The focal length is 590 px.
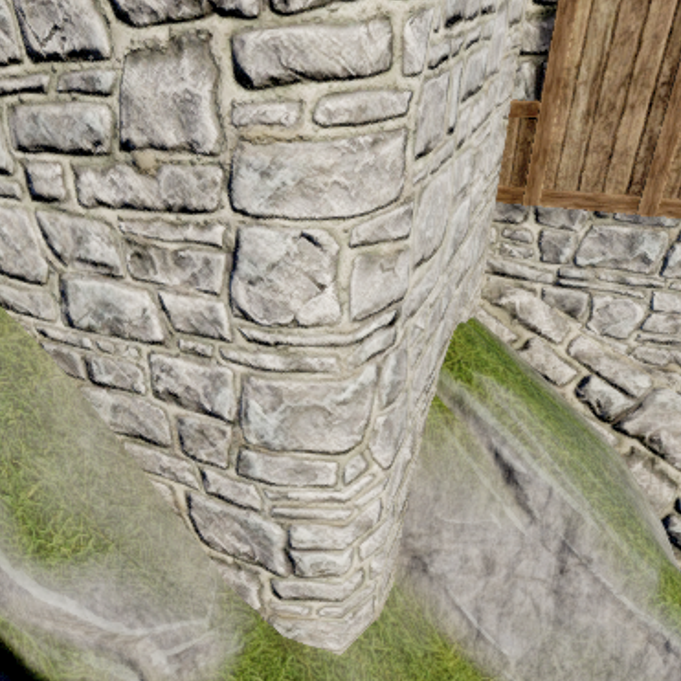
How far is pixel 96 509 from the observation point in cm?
404

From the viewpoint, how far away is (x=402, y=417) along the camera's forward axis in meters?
4.27

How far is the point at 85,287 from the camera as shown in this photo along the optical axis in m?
3.60

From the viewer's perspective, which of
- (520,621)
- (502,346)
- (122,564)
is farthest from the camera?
(502,346)

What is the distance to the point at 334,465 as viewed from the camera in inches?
148

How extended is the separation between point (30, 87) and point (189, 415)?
7.14 feet

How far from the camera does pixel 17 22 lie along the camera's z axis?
2827mm

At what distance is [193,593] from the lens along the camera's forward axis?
437 cm

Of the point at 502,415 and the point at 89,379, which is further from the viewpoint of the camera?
the point at 502,415

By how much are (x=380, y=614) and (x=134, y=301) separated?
3.48 metres

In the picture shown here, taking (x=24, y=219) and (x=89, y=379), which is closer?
(x=24, y=219)

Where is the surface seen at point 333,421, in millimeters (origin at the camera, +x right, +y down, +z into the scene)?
(-66, 487, 3565)

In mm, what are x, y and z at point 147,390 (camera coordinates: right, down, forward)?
(-1328, 341, 3857)

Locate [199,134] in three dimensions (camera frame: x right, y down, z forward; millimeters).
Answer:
(-695, -996, 2777)

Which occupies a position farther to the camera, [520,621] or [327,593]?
[520,621]

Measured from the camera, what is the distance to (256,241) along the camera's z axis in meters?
2.96

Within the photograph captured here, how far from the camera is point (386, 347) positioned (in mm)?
3585

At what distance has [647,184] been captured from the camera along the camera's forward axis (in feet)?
19.7

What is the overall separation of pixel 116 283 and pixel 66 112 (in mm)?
1009

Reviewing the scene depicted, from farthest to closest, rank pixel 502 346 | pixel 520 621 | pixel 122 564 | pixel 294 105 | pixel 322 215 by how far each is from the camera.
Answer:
pixel 502 346 → pixel 520 621 → pixel 122 564 → pixel 322 215 → pixel 294 105

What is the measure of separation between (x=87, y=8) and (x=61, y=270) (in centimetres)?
160

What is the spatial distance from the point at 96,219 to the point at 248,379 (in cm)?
130

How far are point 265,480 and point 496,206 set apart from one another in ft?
13.8
